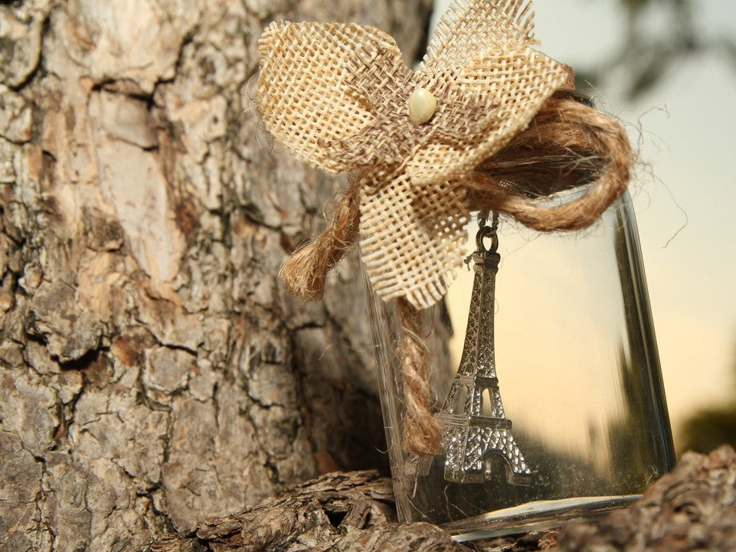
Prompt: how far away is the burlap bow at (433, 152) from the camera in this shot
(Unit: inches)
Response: around 8.7 inches

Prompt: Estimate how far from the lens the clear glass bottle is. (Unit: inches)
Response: around 9.1 inches

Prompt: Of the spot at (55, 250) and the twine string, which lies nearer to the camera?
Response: the twine string

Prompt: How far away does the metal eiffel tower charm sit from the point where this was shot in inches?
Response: around 9.1 inches

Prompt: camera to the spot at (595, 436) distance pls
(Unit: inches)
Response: around 9.1 inches

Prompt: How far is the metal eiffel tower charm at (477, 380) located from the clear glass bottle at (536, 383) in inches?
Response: around 0.4 inches

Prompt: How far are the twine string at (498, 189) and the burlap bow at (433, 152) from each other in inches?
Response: around 0.5 inches

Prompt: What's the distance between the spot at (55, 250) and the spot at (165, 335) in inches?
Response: around 1.1 inches

